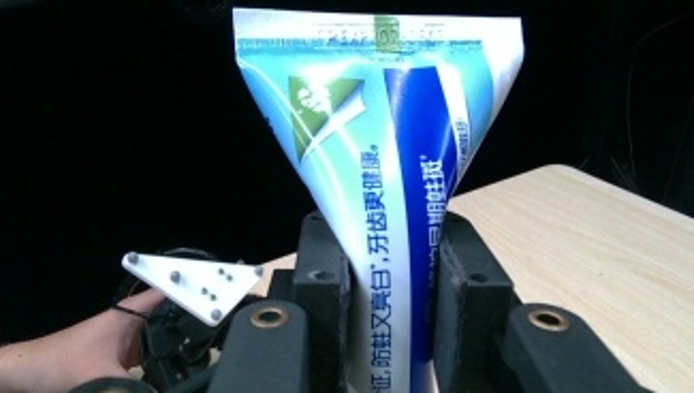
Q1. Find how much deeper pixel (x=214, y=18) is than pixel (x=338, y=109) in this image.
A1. Along the optical axis, pixel (x=214, y=18) is offset behind pixel (x=338, y=109) by 71.1 centimeters.

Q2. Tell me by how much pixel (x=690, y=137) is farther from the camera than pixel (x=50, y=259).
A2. Pixel (x=690, y=137) is more remote from the camera than pixel (x=50, y=259) by 36.3 centimeters.

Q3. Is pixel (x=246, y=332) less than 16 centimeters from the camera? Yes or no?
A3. yes

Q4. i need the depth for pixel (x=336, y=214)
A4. The range from the camera to pixel (x=336, y=214) is 8.2 centimeters.

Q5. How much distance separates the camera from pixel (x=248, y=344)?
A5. The depth at pixel (x=248, y=344) is 6.3 centimeters.

